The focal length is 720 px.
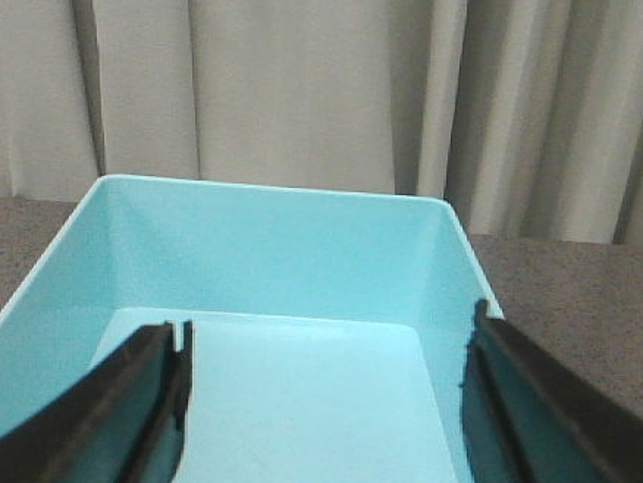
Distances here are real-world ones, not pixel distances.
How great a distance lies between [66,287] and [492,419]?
0.342 m

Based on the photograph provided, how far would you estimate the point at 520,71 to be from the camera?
649mm

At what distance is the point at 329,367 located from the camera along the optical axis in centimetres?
48.2

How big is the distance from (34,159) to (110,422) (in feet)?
2.037

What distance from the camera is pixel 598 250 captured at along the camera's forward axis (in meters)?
0.689

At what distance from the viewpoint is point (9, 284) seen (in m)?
0.542

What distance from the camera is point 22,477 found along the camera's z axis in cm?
7.3

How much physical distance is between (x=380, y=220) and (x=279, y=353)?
0.113 meters

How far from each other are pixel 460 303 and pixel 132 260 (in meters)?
0.227

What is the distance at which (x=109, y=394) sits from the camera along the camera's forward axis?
91 millimetres

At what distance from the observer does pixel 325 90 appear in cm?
63.5

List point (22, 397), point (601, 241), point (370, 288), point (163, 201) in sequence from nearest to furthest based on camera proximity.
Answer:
point (22, 397) < point (163, 201) < point (370, 288) < point (601, 241)

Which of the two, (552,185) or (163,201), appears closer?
(163,201)

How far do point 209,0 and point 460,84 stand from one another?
24.4 cm

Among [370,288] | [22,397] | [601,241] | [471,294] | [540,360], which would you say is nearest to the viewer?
[540,360]

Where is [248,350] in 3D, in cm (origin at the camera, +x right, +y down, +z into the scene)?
(-4.9, 7.3, 49.0)

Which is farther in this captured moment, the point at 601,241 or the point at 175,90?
the point at 601,241

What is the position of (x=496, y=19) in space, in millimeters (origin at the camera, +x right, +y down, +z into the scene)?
(159, -201, 644)

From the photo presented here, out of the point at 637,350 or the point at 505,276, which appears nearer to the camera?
the point at 637,350

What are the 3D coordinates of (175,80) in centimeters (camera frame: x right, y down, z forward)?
(-12.8, -14.1, 62.3)

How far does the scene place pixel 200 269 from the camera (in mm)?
508

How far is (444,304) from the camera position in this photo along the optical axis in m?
0.460

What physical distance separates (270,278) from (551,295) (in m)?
0.245
